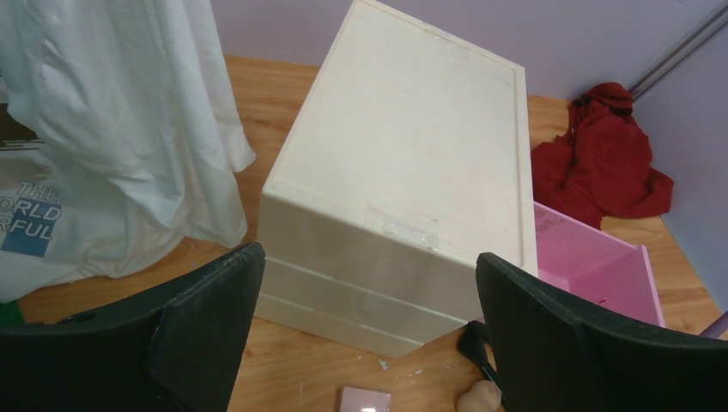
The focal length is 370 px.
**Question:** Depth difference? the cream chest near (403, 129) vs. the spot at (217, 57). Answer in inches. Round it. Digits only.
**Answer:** 2

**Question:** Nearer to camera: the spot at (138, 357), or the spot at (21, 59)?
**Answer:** spot at (138, 357)

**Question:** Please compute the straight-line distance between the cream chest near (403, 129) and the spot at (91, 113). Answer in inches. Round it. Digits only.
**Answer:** 7

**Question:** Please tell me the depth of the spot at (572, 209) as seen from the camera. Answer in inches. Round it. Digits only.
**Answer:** 24

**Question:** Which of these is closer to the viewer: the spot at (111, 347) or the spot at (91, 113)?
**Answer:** spot at (111, 347)

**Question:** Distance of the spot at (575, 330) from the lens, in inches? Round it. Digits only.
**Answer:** 3

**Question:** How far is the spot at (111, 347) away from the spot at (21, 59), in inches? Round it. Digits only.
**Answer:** 8

